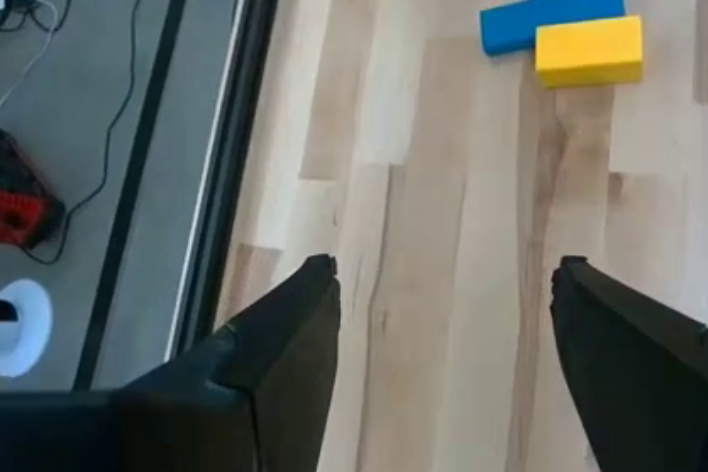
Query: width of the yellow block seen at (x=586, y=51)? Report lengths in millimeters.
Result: approximately 37 mm
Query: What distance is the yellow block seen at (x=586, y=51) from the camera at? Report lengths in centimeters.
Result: approximately 32.4 cm
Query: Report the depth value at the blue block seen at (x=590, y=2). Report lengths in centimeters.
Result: approximately 34.5 cm
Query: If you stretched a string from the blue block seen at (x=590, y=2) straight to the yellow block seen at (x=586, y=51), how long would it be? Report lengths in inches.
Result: approximately 1.7 in
